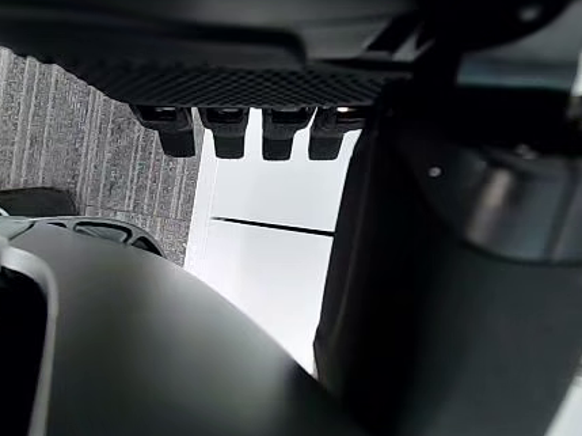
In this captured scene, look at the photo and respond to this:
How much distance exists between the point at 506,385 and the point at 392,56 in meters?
0.046

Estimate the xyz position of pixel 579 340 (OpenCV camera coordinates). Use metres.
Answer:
(0.036, 0.015, 0.054)

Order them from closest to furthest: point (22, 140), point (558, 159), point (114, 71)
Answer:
point (558, 159) → point (114, 71) → point (22, 140)

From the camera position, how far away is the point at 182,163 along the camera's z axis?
0.616m

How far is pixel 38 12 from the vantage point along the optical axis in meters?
0.049

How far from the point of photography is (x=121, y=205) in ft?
1.881

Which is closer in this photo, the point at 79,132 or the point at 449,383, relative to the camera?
the point at 449,383

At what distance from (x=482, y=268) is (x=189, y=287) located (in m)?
0.049

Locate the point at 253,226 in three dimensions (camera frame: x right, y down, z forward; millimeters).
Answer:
(-43, 9, 450)

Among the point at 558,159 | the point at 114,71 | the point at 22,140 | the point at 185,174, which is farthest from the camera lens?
the point at 185,174

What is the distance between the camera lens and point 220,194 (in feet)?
1.786

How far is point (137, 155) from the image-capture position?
57.9 centimetres

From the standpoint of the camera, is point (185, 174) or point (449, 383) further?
point (185, 174)

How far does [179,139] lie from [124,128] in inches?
19.09

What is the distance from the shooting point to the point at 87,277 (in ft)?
0.240

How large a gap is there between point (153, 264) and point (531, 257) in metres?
0.065

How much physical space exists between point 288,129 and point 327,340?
7.6 cm

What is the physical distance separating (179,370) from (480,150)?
0.047m

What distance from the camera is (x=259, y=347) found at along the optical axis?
2.54 inches

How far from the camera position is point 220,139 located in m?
0.145

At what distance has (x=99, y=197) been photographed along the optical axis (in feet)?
1.829

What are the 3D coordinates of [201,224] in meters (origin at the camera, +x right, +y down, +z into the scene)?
(-0.135, 0.010, 0.599)
